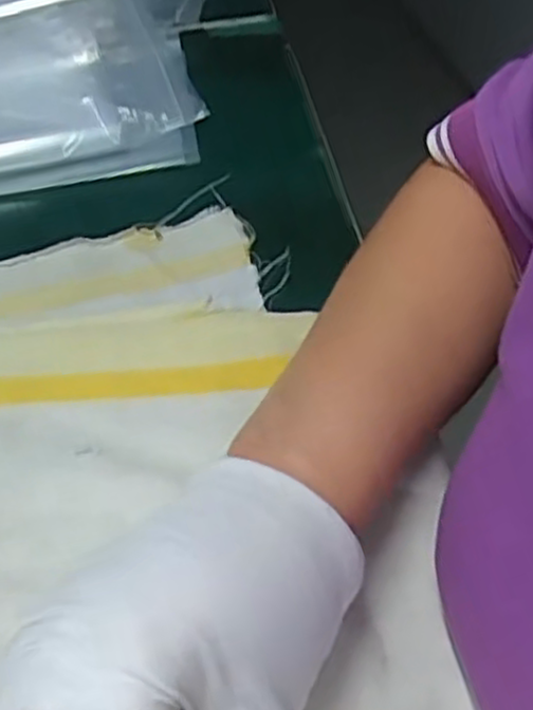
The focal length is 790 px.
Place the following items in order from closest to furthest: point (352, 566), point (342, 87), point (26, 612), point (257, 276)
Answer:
1. point (352, 566)
2. point (26, 612)
3. point (257, 276)
4. point (342, 87)

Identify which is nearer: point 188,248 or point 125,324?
point 125,324

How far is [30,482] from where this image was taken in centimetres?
31.7

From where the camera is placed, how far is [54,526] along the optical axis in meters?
0.30

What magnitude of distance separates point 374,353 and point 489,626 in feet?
0.32

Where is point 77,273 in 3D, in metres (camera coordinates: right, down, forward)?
(-0.101, -0.043, 0.421)

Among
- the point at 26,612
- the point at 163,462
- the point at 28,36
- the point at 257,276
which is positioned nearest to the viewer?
the point at 26,612

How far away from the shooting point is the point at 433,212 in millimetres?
331

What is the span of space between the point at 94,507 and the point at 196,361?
0.09m

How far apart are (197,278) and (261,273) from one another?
34 millimetres

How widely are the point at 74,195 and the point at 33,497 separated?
0.23 meters

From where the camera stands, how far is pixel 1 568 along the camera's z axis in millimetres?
287

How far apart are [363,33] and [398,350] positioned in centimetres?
44.6

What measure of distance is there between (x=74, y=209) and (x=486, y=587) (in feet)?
1.14

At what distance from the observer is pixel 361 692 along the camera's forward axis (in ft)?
0.81

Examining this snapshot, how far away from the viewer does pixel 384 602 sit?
268 millimetres

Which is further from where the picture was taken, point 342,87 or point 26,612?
point 342,87

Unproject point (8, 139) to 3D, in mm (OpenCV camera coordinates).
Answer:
(-158, -130, 489)

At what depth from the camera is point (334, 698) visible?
243mm

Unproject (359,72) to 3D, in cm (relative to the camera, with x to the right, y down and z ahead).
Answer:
(7.2, -22.2, 66.7)

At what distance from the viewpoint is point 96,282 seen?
1.357 feet

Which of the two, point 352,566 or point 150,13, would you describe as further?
point 150,13

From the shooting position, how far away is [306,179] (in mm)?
486
